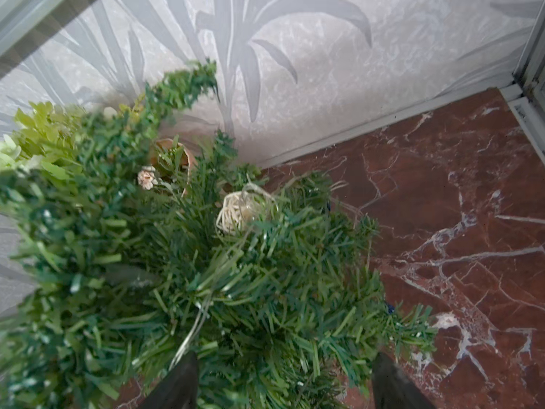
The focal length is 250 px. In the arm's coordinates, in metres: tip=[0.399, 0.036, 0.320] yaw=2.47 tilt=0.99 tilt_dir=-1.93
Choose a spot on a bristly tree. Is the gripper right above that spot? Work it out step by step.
Bristly tree: pixel (263, 353)
Where the gripper would land: (334, 358)
Error right in the image ≈ -0.035 m
Error up in the image ≈ 0.003 m
Image right, in the arm's axes = (cos(yaw), sin(yaw)) = (cos(2.47), sin(2.47)) = (-0.783, 0.622)
Image up, in the arm's axes = (-sin(yaw), cos(yaw)) = (-0.622, -0.783)
Move = error right · image right + error up · image up = -0.035 · (-0.783, 0.622) + 0.003 · (-0.622, -0.783) = (0.026, -0.024) m
New position = tip + move = (0.399, 0.036) + (0.026, -0.024) = (0.425, 0.012) m
Length of the move = √(0.026² + (-0.024)²) = 0.035 m
Lined up (within 0.02 m)? 0.035 ≥ 0.02, so no
